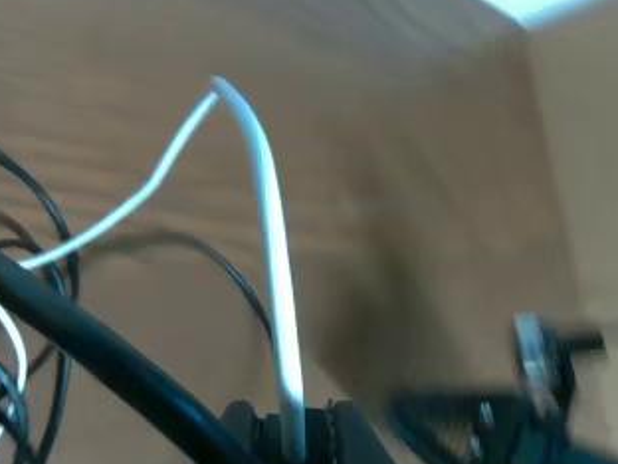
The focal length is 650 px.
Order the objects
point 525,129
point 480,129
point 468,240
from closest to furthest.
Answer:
point 468,240, point 480,129, point 525,129

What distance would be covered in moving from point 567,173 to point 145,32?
72.5cm

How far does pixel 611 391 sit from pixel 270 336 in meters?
0.67

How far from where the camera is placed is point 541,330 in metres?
0.43

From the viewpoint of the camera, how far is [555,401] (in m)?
0.40

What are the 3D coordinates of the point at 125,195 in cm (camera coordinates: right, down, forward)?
(-10.9, -2.2, 37.8)

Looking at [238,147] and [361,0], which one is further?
[361,0]

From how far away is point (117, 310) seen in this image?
360 mm

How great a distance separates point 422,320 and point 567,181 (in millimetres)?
467

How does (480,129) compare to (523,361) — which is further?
(480,129)

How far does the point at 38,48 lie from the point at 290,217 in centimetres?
21.4

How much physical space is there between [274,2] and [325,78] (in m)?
0.08

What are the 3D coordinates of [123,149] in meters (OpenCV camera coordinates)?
(-0.111, -0.050, 0.383)

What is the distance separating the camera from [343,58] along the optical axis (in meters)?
0.59

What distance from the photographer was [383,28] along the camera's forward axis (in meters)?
0.66

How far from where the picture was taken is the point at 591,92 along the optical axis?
3.035 feet

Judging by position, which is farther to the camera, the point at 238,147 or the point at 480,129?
the point at 480,129

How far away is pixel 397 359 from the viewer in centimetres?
56.1

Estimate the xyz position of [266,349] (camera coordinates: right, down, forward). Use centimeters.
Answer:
(-2.9, 8.0, 44.3)

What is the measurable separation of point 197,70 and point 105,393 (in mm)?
223

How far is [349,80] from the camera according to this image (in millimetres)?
591

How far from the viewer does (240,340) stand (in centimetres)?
42.7

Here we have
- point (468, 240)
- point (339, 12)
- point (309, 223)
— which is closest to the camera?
point (309, 223)
